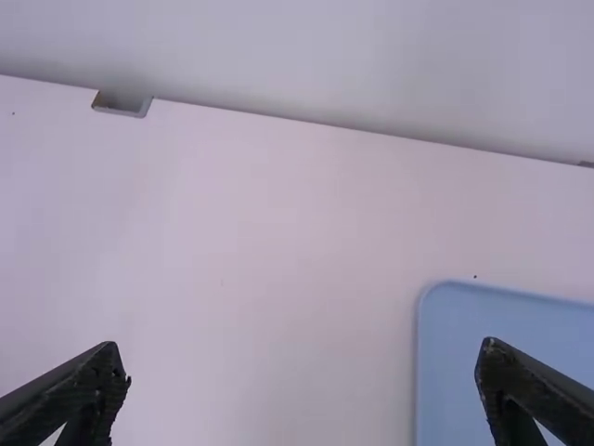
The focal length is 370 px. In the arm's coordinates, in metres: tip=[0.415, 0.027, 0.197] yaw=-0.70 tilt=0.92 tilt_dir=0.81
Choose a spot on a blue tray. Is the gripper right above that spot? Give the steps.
Blue tray: at (551, 329)
Going straight down, the gripper lands at: (281, 394)
Error right in the image: about 0.257 m
Error up in the image: about 0.055 m
Image right, in the arm's axes = (cos(yaw), sin(yaw)) = (cos(-0.70), sin(-0.70)) = (0.765, -0.644)
Image up, in the arm's axes = (-sin(yaw), cos(yaw)) = (0.644, 0.765)
Move = error right * image right + error up * image up = 0.257 * (0.765, -0.644) + 0.055 * (0.644, 0.765) = (0.232, -0.123) m
Goal = tip + move = (0.415, 0.027) + (0.232, -0.123) = (0.647, -0.096) m
Length of the move = sqrt(0.232^2 + (-0.123)^2) = 0.263 m
Lined up (within 0.02 m)? 0.263 >= 0.02, so no
